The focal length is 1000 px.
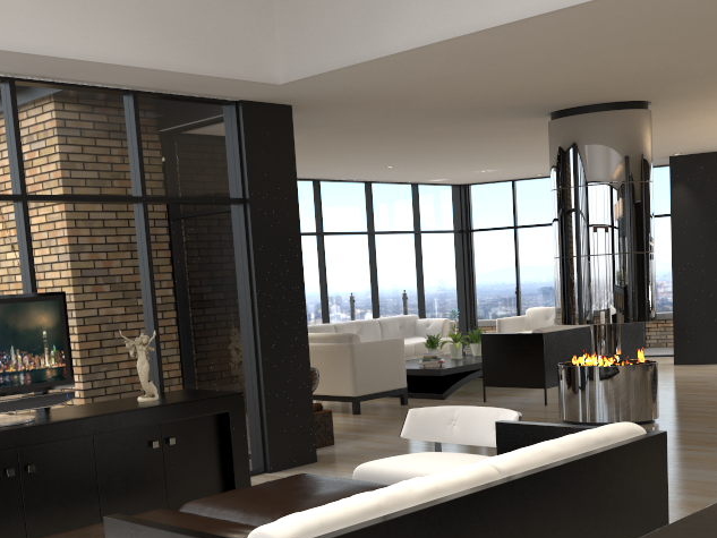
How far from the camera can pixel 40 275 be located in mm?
6337

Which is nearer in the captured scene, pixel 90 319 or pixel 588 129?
pixel 90 319

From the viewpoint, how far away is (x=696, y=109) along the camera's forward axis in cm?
926

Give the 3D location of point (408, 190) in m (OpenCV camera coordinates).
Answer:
(0.73, -1.11, 14.83)

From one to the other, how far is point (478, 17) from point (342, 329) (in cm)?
779

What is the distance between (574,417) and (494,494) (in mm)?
5917

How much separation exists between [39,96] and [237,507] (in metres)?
3.32

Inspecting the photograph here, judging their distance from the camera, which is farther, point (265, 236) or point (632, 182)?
point (632, 182)

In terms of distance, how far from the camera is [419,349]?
1338cm

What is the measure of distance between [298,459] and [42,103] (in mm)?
3116

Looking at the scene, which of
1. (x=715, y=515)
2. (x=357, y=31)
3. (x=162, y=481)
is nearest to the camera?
(x=715, y=515)

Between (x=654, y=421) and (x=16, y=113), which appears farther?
(x=654, y=421)

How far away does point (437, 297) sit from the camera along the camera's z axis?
1520 cm

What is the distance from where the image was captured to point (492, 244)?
15.5m

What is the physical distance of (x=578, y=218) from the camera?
28.5ft

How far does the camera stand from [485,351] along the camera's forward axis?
10667mm

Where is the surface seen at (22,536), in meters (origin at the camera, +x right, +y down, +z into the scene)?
(-1.85, 1.46, 5.37)

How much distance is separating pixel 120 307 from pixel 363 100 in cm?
245

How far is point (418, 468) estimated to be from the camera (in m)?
5.01

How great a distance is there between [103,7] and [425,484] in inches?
162

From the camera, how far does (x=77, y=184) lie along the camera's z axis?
657 cm

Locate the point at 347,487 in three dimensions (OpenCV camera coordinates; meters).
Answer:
(-0.05, 0.99, 4.45)

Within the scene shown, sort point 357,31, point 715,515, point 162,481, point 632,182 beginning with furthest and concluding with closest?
1. point 632,182
2. point 357,31
3. point 162,481
4. point 715,515
